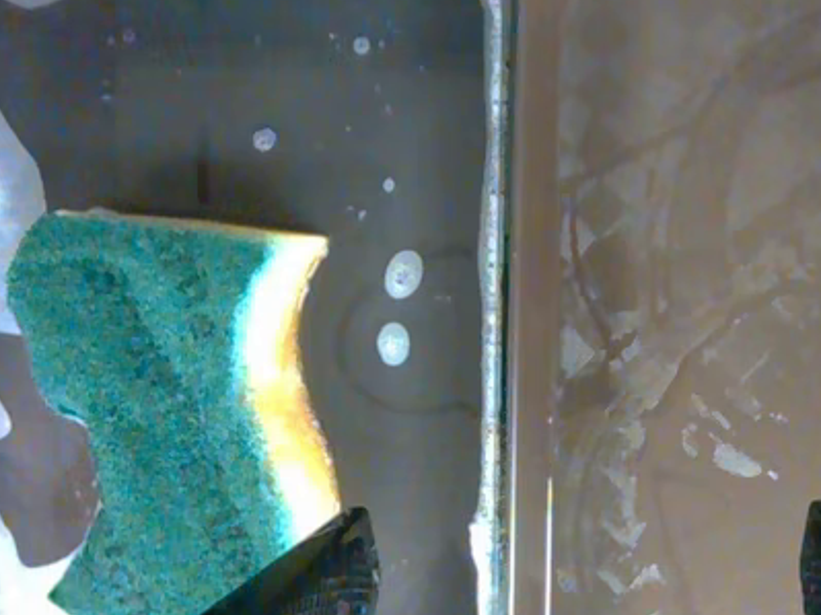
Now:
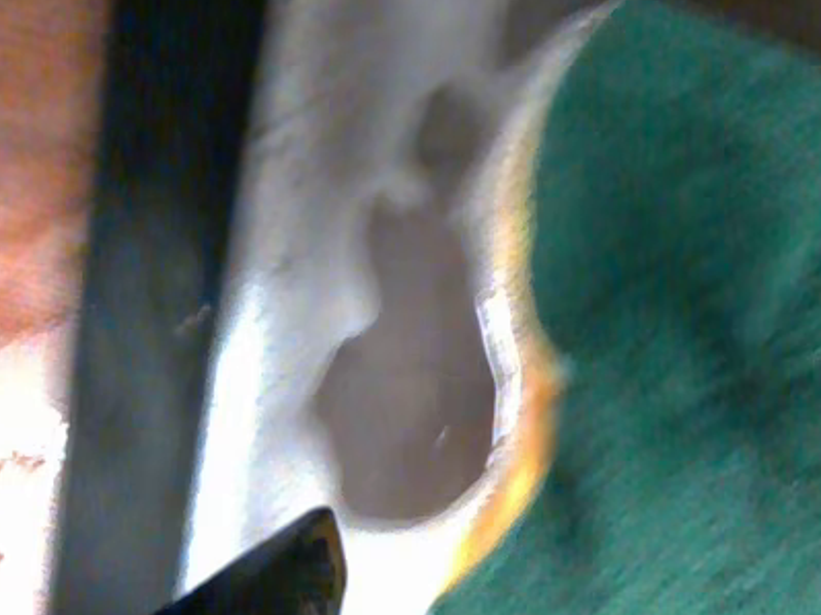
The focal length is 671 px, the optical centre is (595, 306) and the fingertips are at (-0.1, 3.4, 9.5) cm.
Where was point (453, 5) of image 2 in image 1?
[9, 226]
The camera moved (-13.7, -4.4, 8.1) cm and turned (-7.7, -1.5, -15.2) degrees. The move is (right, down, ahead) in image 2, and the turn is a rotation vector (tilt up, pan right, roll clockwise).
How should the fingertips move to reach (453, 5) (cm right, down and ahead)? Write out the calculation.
Match in image 1: (9, 226)
Lens distortion: small
With the camera's turn undone = (9, 226) rotated by (7.7, 1.5, 15.2) degrees = (70, -17)
Disparity in x = 70 - 453 = -383 px
Pixels from centre = 70 - 595 = -525 px
Depth = (focal length × move right - pixels from centre × move ahead) / disparity = (671 × (-13.7) - (-525) × 8.1) / (-383) = (-9192.7 - (-4252.5)) / (-383) = -4940.2 / (-383) = 12.9 cm
Right of the camera = (x - centre x) × depth / focal length = (453 - 595) × 12.9 / 671 = -2.7 cm
Down from the camera = (y - centre y) × depth / focal length = (5 - 306) × 12.9 / 671 = -5.8 cm
Offset = (right, down, depth) - fingertips = (-2.7, -5.8, 12.9) - (-0.1, 3.4, 9.5) = (-2.6, -9.2, 3.4) cm
Would the fingertips close on that exact spot? no
